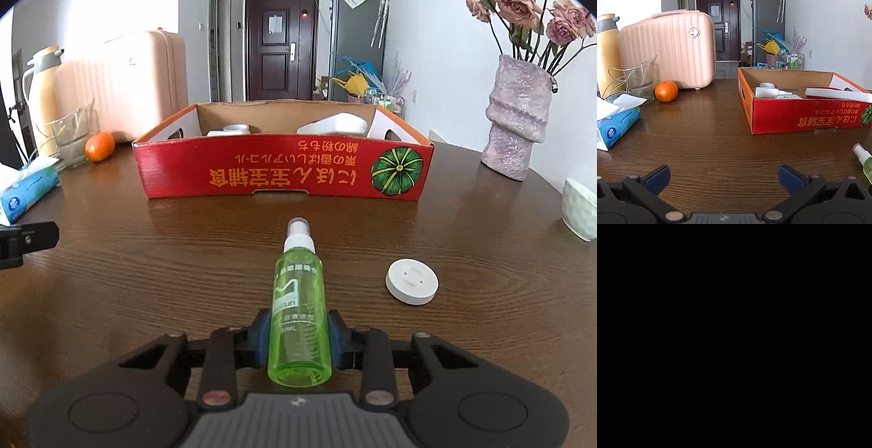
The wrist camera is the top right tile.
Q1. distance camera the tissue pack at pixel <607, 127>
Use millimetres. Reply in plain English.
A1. The camera sees the tissue pack at pixel <607, 127> at a depth of 250 mm.

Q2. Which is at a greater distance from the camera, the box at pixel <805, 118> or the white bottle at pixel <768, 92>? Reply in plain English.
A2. Of the box at pixel <805, 118> and the white bottle at pixel <768, 92>, the one with the larger depth is the white bottle.

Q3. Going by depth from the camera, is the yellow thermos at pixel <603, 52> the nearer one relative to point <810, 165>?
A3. no

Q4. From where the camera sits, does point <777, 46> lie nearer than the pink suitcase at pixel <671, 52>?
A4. no

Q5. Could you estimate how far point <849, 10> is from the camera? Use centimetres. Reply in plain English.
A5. In camera coordinates, point <849, 10> has a depth of 87.9 cm.

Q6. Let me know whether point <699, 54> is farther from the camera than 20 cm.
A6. yes

